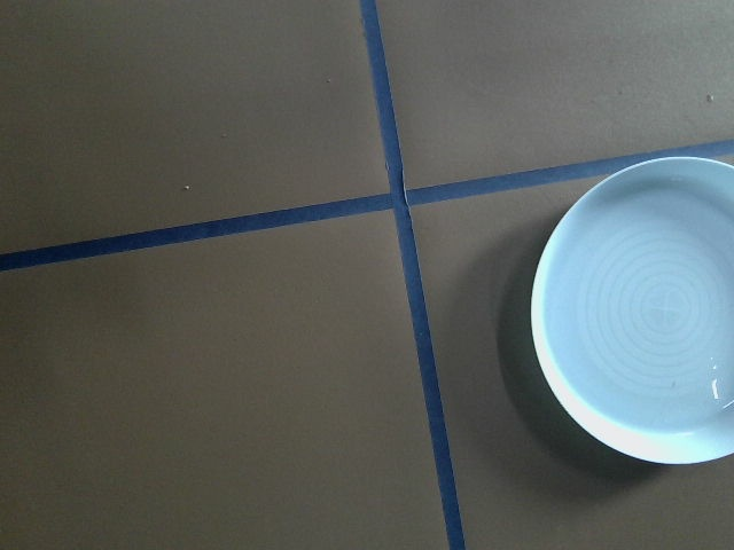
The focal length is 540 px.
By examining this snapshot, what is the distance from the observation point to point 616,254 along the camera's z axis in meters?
0.345

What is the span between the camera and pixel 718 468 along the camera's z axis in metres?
0.344

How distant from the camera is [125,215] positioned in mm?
332

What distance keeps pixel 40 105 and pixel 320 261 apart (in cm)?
19.5

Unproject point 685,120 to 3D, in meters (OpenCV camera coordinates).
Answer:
(0.198, -0.102, 0.334)

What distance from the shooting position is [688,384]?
0.348 meters

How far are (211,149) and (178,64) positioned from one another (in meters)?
0.056

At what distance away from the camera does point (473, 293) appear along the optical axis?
33.6 centimetres

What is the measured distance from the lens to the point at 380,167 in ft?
1.112

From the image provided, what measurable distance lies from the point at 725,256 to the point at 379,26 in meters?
0.264

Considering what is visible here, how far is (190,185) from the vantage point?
0.330 m

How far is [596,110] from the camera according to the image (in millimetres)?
332

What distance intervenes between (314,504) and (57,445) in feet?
0.532

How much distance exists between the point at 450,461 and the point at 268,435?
11.6 centimetres

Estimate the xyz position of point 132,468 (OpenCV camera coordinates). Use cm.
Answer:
(-14.4, 11.3, 33.2)

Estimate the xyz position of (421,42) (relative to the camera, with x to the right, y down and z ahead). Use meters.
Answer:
(0.034, -0.149, 0.332)

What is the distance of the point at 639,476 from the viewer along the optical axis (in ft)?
1.117

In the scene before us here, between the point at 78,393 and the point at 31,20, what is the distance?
9.09 inches
